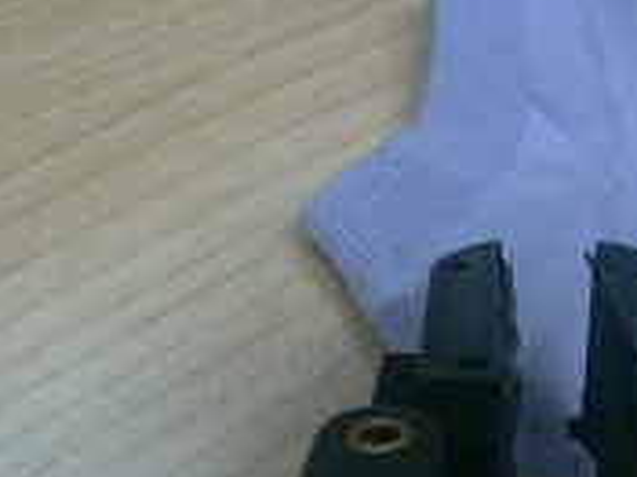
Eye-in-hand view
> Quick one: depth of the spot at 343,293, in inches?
4.6 inches
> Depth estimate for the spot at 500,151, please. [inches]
4.8 inches
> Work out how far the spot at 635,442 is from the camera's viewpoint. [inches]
2.8 inches
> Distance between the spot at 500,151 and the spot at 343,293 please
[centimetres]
3.3 centimetres
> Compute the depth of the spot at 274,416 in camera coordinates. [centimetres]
11.4 centimetres
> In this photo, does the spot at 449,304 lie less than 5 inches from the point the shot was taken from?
yes
